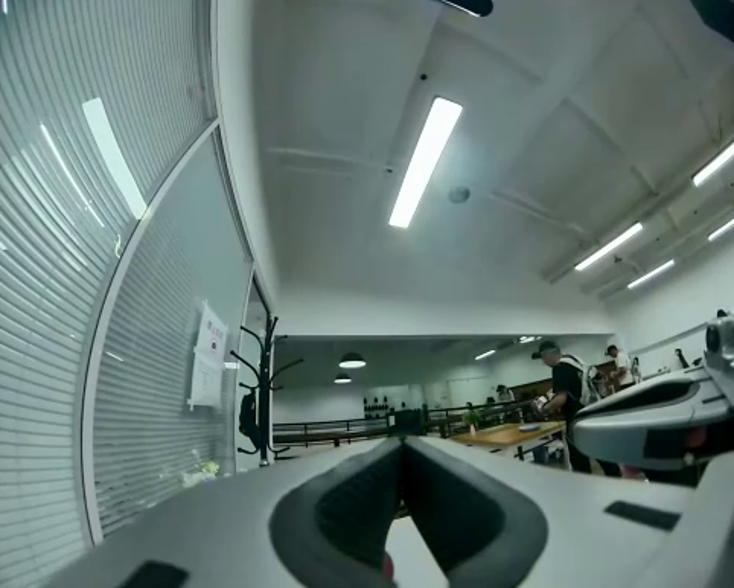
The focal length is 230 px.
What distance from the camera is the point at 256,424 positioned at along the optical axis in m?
0.991

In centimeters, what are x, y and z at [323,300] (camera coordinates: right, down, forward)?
(-53.8, 8.0, 285.6)

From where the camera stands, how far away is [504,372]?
479.4 cm

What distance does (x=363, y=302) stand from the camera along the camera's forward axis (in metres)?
2.934

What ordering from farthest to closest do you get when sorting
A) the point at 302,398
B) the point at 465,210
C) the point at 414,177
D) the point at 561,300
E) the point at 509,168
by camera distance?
the point at 302,398 → the point at 561,300 → the point at 465,210 → the point at 509,168 → the point at 414,177

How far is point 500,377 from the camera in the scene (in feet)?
15.540

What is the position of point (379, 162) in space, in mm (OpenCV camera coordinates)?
(111, -1405, 2326)

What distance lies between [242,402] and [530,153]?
345.3 centimetres

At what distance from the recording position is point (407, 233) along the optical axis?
10.715 ft

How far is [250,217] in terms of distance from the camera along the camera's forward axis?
1.614 meters

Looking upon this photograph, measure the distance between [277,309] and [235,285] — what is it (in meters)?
1.330

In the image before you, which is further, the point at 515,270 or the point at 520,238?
the point at 515,270

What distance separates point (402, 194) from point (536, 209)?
7.720ft

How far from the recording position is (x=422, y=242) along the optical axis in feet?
11.268

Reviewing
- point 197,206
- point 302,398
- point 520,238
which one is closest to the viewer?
point 197,206

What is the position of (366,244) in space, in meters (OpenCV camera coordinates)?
(-0.017, -0.726, 3.380)

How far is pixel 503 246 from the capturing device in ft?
11.280

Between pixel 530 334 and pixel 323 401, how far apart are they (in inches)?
174.87

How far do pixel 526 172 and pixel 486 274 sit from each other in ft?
5.680

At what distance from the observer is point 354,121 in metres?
1.945

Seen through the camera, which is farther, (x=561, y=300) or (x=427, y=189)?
(x=561, y=300)

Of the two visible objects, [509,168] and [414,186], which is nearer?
[414,186]

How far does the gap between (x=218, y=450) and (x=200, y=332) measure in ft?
2.029
